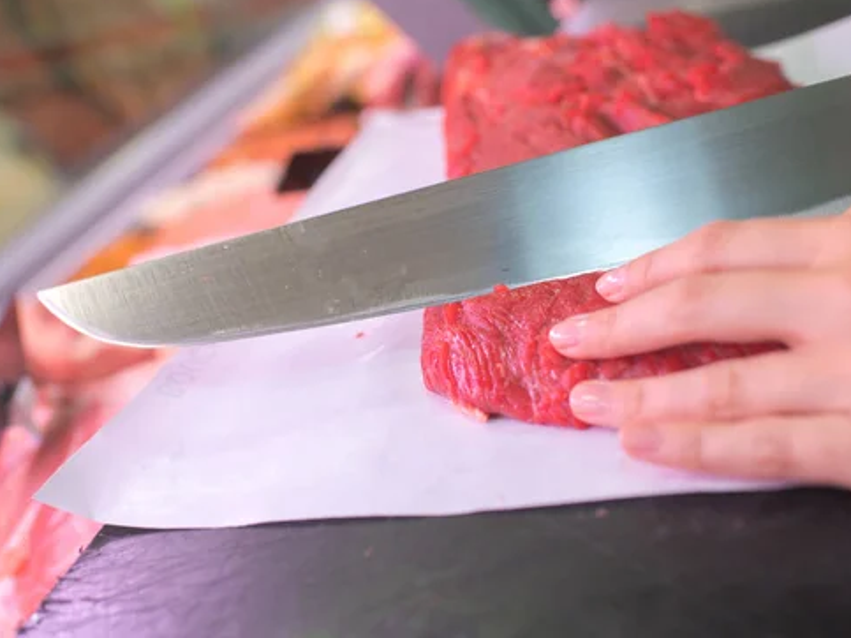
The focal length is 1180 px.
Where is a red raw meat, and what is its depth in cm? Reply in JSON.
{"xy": [545, 122], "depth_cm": 44.1}
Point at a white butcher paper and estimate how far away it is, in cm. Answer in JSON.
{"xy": [376, 392], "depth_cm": 37.2}
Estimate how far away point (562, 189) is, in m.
0.369
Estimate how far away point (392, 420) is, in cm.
35.8
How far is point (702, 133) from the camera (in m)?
0.371
